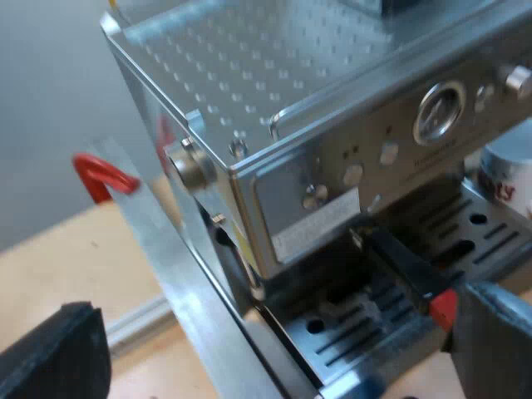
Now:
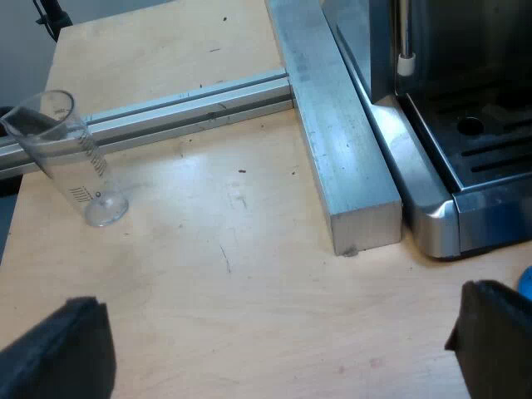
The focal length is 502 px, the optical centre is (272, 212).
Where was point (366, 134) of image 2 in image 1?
[245, 348]
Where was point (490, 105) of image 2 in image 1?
[323, 303]
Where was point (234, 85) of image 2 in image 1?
[124, 319]
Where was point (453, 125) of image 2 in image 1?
[304, 328]
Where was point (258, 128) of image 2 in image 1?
[154, 349]
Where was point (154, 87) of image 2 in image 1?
hidden
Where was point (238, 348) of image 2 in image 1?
out of view
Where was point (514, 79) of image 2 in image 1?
[333, 276]
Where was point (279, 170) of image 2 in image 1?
[183, 387]
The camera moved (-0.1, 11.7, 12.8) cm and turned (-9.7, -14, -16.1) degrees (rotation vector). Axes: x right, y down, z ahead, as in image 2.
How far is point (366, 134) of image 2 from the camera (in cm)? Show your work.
Match in image 1: (245, 348)
Lens distortion: small
With the camera's turn undone = (245, 348) rotated by (9.7, 14, 16.1) degrees = (342, 266)
Parallax in y = 266 - 134 = 132 px
Pixels from centre = 266 - 212 = 54 px
Depth = (focal length * move down - pixels from centre * move ahead) / parallax = (502 * 11.7 - 54 * 12.8) / 132 = (5873.4 - 691.2) / 132 = 5182.2 / 132 = 39.3 cm
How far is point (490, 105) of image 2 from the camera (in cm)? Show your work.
Match in image 1: (323, 303)
Lens distortion: small
With the camera's turn undone = (323, 303) rotated by (9.7, 14, 16.1) degrees = (432, 249)
Parallax in y = 249 - 105 = 144 px
Pixels from centre = 249 - 212 = 37 px
Depth = (focal length * move down - pixels from centre * move ahead) / parallax = (502 * 11.7 - 37 * 12.8) / 144 = (5873.4 - 473.6) / 144 = 5399.8 / 144 = 37.5 cm
